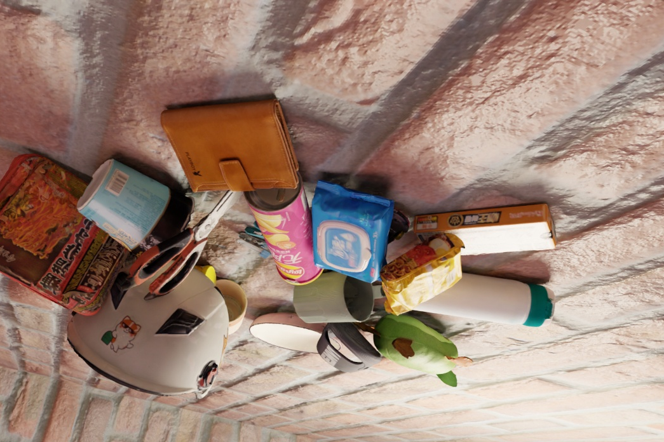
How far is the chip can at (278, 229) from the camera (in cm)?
74.8
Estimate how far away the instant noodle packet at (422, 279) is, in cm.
74.2
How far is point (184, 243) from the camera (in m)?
0.701
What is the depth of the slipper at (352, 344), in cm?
106.0
